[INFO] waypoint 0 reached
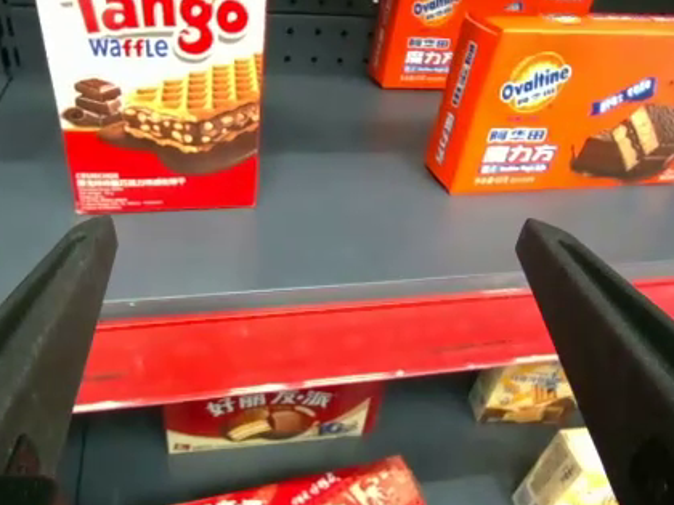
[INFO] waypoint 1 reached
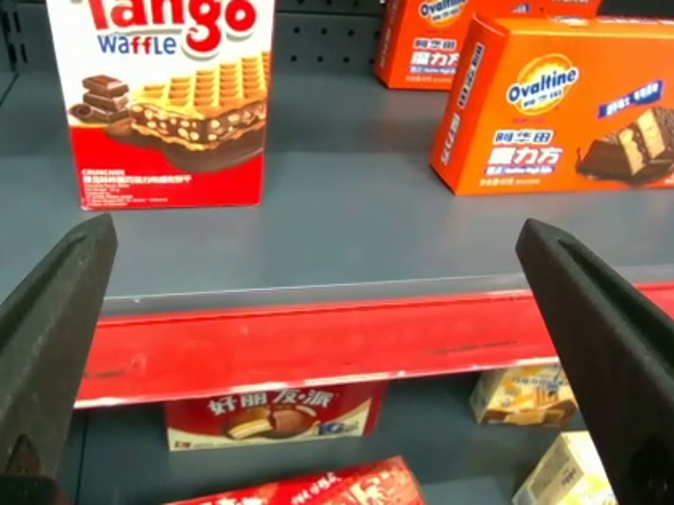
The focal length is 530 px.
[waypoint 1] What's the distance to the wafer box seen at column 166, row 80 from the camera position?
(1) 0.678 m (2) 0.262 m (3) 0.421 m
(2) 0.262 m
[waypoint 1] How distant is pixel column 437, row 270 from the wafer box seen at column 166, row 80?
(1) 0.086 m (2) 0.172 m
(2) 0.172 m
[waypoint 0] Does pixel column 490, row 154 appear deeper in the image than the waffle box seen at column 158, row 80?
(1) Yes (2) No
(1) Yes
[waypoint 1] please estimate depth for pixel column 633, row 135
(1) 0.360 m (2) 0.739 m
(1) 0.360 m
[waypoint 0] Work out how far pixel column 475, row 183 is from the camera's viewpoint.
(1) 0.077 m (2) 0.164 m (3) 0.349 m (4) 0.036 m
(3) 0.349 m
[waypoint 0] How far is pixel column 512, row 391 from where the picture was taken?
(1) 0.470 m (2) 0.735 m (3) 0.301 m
(2) 0.735 m
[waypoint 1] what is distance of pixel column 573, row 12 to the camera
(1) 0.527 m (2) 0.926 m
(1) 0.527 m
